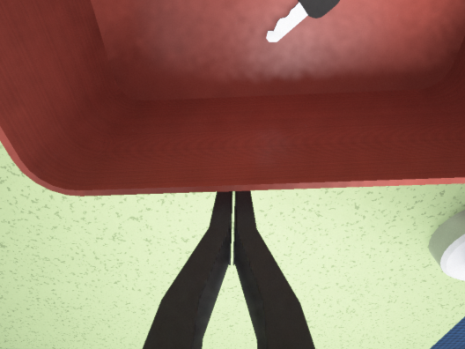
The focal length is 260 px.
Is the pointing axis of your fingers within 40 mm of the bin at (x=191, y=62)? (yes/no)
no
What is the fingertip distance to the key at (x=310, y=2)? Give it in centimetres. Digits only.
10.7
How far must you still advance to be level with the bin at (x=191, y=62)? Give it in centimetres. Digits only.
6.0
